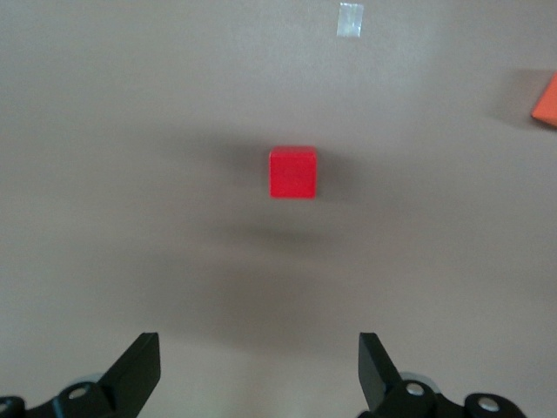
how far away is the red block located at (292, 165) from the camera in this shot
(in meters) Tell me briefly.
Close to 0.351 m.
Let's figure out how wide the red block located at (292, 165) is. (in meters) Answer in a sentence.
That'd be about 0.049 m.
